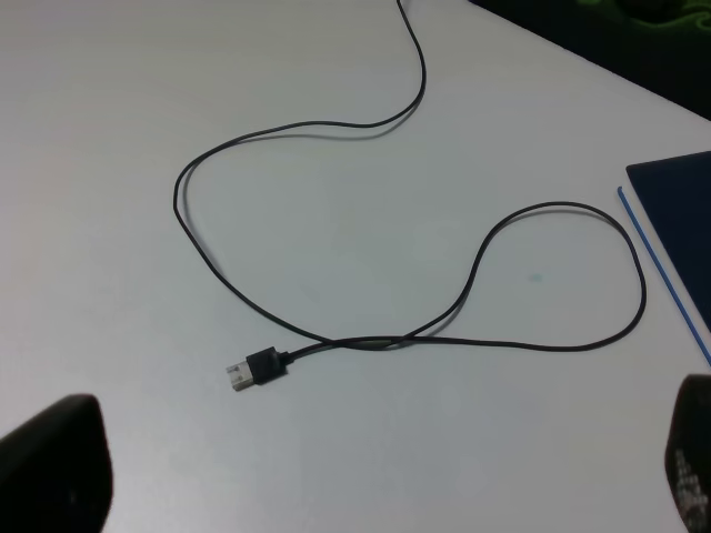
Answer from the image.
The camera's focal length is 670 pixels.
Tell me if the point at (634, 502) is farther away than the point at (554, 141). (yes/no)
No

The point at (667, 425) — depth? (in millimetres)
Approximately 102mm

What distance separates the point at (118, 351) from the camera? (in millimetres)
Approximately 372mm

The point at (28, 129) is how far from the camera? (in millimetres)
Approximately 471mm

From where this photo was taken, how far away is the point at (346, 237)? (in millimetres)
Approximately 415mm

